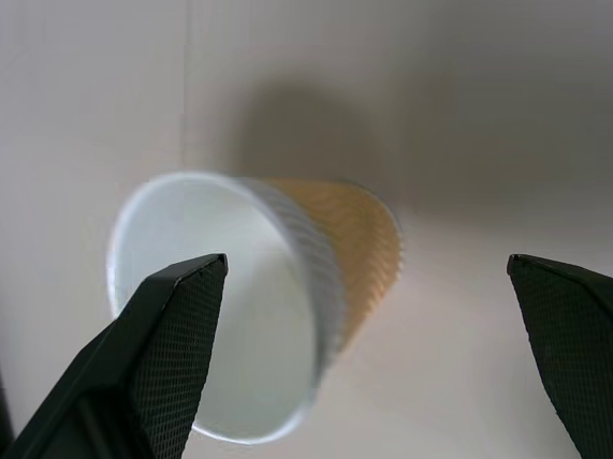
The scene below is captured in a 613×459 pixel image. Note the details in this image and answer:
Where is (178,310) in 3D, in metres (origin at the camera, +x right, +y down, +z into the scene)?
(-0.022, 0.014, 0.074)

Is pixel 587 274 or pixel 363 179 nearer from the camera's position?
pixel 587 274

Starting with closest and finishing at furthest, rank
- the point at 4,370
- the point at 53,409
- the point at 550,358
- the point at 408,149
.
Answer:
the point at 53,409 < the point at 550,358 < the point at 408,149 < the point at 4,370

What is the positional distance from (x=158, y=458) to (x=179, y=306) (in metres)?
0.024

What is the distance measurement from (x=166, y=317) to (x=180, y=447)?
2.5cm

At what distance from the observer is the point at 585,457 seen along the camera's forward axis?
70mm

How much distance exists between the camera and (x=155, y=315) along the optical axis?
67 millimetres

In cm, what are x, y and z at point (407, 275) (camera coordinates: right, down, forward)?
(4.3, 2.0, 18.0)

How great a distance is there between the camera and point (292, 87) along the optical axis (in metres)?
0.192

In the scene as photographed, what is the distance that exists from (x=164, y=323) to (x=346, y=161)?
13.3cm

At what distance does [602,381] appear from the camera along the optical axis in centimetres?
6.6

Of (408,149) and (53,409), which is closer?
(53,409)

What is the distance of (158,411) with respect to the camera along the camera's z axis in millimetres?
65

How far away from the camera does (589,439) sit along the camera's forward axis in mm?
69

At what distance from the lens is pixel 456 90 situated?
0.158 m

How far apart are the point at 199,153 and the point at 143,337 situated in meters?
0.178

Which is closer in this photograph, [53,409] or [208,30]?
[53,409]

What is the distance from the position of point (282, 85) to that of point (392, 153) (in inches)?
2.37

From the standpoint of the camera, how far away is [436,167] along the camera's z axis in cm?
16.8

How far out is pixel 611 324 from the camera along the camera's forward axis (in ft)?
0.212

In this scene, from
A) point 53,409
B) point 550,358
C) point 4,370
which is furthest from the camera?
point 4,370

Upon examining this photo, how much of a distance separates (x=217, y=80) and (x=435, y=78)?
10.8 centimetres

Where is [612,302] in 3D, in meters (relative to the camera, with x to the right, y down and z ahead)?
(0.050, 0.012, 0.067)
